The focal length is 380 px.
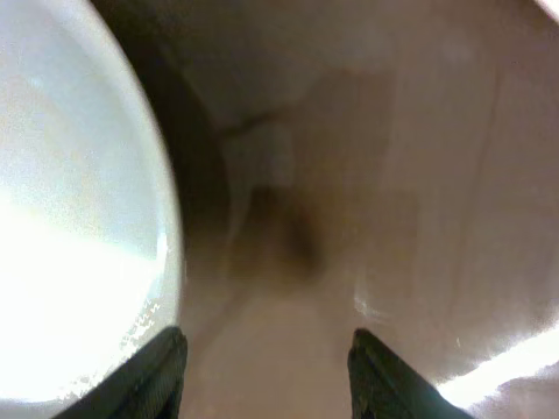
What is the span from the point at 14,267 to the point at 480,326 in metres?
0.158

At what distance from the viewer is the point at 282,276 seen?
0.391ft

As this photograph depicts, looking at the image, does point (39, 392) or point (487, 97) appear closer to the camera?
point (487, 97)

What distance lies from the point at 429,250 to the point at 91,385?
13.2 cm

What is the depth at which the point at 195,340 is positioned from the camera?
0.424ft

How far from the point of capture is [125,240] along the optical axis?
4.83 inches

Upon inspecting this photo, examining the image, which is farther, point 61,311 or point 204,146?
point 61,311

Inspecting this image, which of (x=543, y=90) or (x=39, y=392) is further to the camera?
(x=39, y=392)

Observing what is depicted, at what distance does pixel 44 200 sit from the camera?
124mm

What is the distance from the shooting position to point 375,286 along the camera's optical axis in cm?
11.8

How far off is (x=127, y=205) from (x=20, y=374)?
90 millimetres

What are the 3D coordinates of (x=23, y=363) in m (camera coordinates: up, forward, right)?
(-0.061, 0.143, -0.100)

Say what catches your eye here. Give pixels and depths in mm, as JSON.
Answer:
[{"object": "tray floor", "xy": [384, 221], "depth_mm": 112}]

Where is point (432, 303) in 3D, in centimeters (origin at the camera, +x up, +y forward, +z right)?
(-2.8, 11.6, 4.6)

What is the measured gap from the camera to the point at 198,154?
0.112 meters

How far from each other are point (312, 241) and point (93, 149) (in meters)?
0.074

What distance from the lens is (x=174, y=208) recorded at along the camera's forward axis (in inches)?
4.63

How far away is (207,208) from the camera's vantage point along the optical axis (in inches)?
4.56
